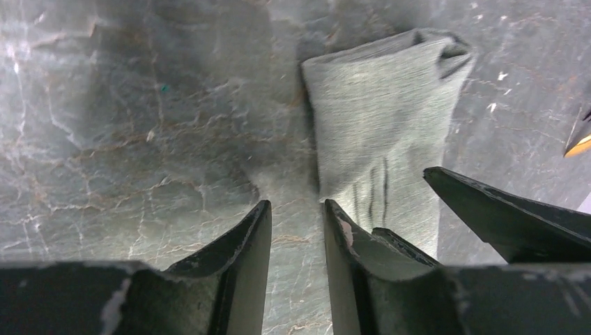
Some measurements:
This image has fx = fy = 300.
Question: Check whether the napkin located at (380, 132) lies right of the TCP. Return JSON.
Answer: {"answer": true}

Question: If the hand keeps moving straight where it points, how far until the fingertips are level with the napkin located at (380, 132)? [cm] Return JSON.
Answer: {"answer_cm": 1.8}

